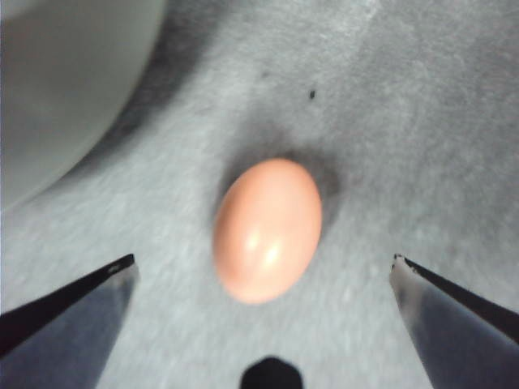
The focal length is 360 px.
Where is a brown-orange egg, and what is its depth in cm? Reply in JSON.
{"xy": [268, 229], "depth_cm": 13.9}
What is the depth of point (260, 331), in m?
0.18
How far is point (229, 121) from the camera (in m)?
0.17
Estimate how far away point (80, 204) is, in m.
0.18
